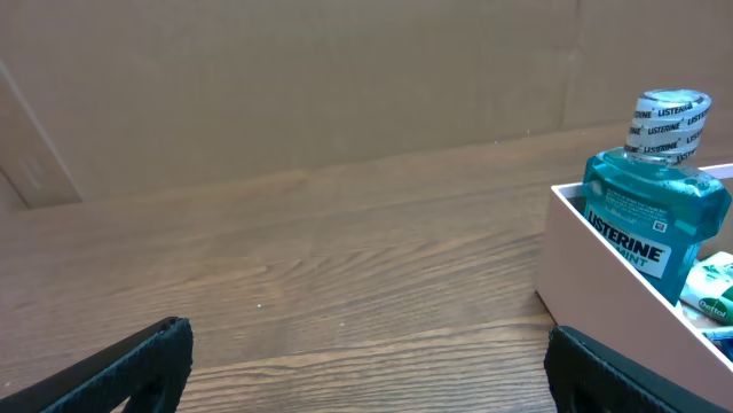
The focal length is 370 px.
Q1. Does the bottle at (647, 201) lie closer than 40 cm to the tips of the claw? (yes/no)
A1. yes

